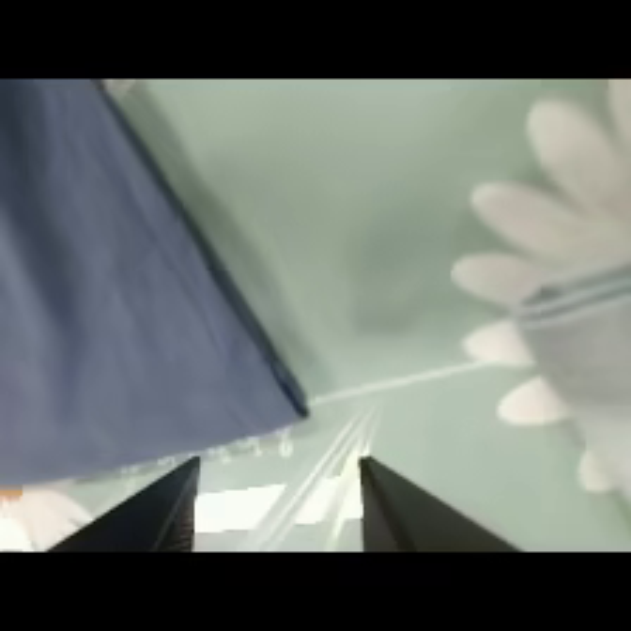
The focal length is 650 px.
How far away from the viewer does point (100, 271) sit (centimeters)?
Approx. 24.7 cm.
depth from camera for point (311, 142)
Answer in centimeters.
Approx. 18.4 cm.
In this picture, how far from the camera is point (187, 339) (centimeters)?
Approx. 24.2 cm.
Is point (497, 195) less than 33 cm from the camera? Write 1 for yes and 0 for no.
1
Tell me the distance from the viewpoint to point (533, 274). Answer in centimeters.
Approx. 17.5 cm.
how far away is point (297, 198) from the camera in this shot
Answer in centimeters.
Approx. 19.7 cm.
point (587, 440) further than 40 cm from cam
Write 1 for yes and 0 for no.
0
